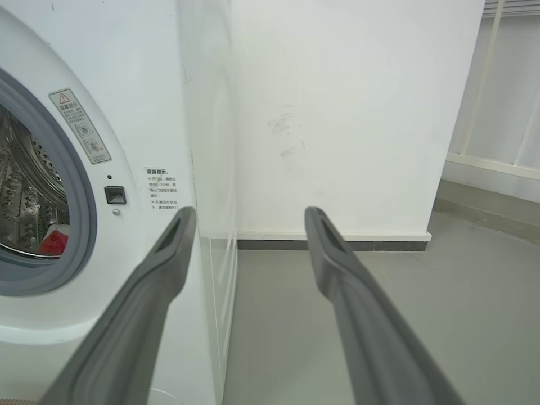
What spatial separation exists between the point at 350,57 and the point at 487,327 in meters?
0.835

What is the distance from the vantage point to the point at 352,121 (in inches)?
34.99

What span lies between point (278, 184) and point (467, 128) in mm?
1073

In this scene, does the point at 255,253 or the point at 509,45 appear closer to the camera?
the point at 255,253

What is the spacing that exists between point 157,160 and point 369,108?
771 mm

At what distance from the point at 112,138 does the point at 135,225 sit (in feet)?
0.356

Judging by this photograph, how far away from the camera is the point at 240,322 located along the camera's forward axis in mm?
746

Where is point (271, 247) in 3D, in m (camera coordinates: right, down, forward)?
(0.003, 0.170, 1.055)

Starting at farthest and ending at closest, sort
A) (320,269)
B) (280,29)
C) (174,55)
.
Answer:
(280,29) > (174,55) > (320,269)

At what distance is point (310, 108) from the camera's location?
34.27 inches

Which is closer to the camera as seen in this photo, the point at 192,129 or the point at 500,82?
the point at 192,129

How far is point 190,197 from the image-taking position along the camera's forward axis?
0.297 m

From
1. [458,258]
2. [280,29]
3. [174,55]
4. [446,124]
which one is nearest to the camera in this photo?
[174,55]

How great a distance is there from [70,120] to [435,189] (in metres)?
1.046

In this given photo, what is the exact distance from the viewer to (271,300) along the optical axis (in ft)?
2.705

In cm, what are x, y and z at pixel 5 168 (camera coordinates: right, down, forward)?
(-64.3, -8.3, 60.3)

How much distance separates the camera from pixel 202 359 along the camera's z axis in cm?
41.3

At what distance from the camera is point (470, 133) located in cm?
139.7

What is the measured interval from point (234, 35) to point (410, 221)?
33.56 inches

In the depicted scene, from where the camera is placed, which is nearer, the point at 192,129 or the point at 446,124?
the point at 192,129

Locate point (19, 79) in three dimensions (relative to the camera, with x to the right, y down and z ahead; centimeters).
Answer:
(-25.8, -12.7, 25.4)

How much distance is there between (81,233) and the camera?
1.086 feet

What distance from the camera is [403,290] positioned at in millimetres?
890
